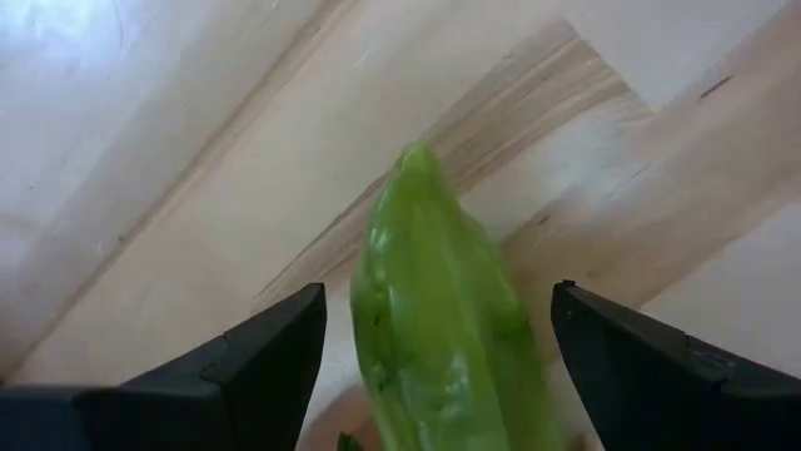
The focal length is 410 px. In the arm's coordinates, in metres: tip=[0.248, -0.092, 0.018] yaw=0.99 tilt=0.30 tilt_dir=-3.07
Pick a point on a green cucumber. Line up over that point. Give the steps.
Green cucumber: at (431, 338)
Spot straight below the gripper: (441, 300)
Error right in the image ≈ 0.000 m
Error up in the image ≈ -0.004 m
Image right, in the arm's axes = (cos(yaw), sin(yaw)) = (cos(0.99), sin(0.99)) = (0.549, 0.836)
Image up, in the arm's axes = (-sin(yaw), cos(yaw)) = (-0.836, 0.549)
Move = error right * image right + error up * image up = 0.000 * (0.549, 0.836) + (-0.004) * (-0.836, 0.549) = (0.003, -0.002) m
New position = tip + move = (0.248, -0.092) + (0.003, -0.002) = (0.251, -0.094) m
Length of the move = sqrt(0.003^2 + (-0.002)^2) = 0.004 m
Lined up already (within 0.02 m)? 0.004 < 0.02, so yes
